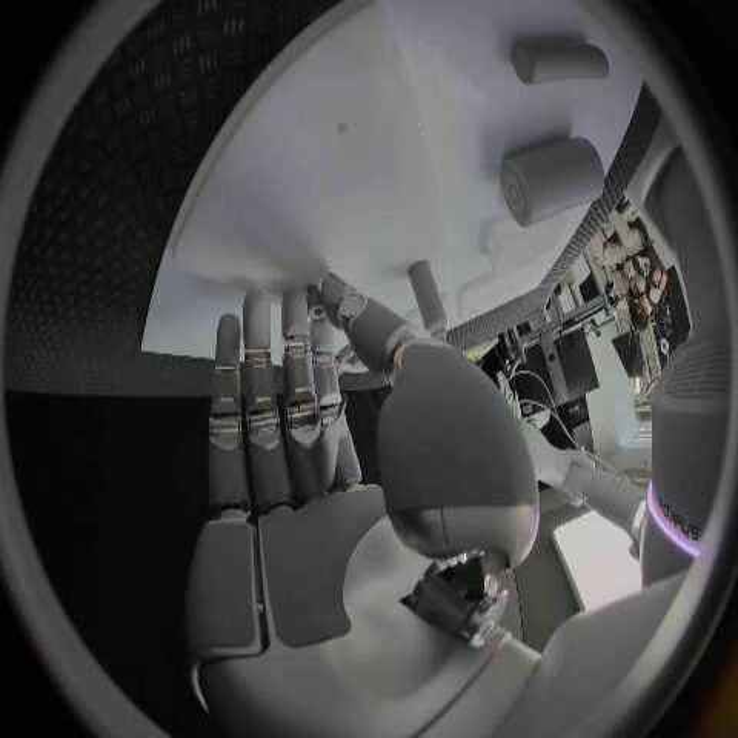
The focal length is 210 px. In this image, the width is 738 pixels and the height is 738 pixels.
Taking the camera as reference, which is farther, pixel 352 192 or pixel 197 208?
pixel 352 192

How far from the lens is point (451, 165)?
2.95 inches

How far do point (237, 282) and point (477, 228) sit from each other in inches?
6.23

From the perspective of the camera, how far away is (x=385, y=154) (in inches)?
2.50

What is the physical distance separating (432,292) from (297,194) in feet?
0.301

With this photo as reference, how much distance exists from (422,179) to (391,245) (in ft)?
0.125

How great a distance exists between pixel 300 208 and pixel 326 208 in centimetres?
1.1

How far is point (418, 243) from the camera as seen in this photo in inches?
4.68

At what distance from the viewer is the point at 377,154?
6.3 cm

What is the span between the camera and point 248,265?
9.0 cm

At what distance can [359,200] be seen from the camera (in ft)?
0.263

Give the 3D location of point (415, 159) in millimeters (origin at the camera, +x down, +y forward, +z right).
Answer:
(-69, 68, 21)

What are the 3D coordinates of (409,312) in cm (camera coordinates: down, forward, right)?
(-4.9, 22.4, 5.1)

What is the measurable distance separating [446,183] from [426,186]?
0.014 meters

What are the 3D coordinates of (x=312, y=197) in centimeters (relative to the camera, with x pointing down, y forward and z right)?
(-5.5, 7.2, -2.1)

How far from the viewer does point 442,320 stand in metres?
0.122

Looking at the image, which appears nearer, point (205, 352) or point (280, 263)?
point (280, 263)

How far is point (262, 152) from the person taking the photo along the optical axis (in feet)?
0.155

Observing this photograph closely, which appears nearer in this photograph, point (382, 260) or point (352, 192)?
point (352, 192)

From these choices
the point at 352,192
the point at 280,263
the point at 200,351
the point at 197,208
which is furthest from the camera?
the point at 200,351

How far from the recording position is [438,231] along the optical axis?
0.377ft

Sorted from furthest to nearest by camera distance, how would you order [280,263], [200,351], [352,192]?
[200,351] > [280,263] > [352,192]
